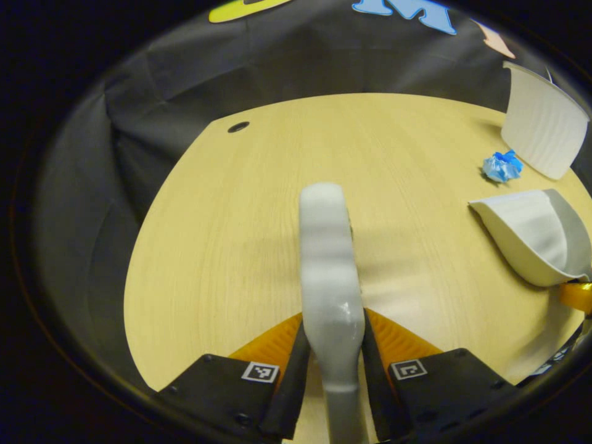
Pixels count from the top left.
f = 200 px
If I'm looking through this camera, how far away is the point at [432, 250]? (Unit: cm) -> 15.1 centimeters.
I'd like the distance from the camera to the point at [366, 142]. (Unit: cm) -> 26.5 centimeters.
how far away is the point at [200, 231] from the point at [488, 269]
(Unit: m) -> 0.336 meters.
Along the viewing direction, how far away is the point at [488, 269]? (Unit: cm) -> 11.9 centimeters.
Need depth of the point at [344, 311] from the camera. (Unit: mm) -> 94 millimeters.
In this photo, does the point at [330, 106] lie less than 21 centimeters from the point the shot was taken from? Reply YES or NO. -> NO.
